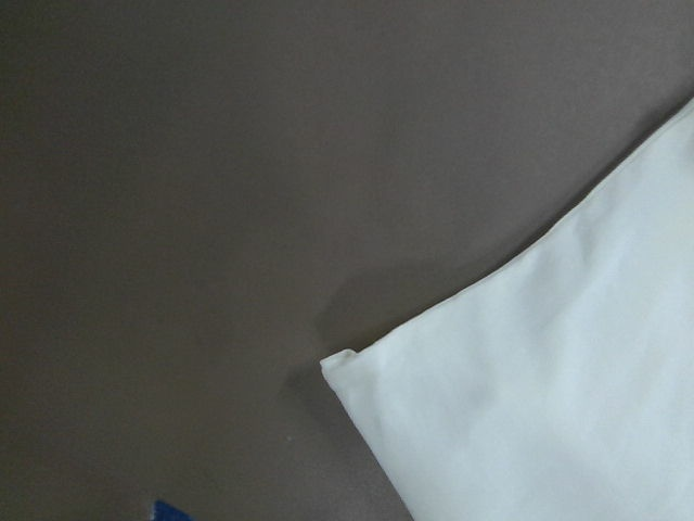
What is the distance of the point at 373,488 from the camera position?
210 millimetres

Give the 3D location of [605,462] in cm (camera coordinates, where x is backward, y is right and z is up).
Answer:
(-20.9, 10.7, -8.3)

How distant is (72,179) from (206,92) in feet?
0.214

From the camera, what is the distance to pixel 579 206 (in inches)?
8.39

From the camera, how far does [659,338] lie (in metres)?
0.214

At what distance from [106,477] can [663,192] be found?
260mm

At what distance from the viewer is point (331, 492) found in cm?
20.9

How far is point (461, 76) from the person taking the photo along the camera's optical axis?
21.6 centimetres

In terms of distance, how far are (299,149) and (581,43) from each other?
0.131 m

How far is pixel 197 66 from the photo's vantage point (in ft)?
0.689

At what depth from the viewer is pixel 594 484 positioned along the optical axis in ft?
0.684

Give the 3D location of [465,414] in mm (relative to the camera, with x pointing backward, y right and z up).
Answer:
(-203, 48, -61)

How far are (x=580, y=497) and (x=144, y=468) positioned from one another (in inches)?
7.01

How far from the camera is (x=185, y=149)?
209mm

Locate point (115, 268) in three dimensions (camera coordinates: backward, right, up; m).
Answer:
(-0.206, -0.095, -0.002)

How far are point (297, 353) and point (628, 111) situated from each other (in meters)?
0.177

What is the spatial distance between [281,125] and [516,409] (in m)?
0.152

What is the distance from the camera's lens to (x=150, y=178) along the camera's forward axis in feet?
0.681
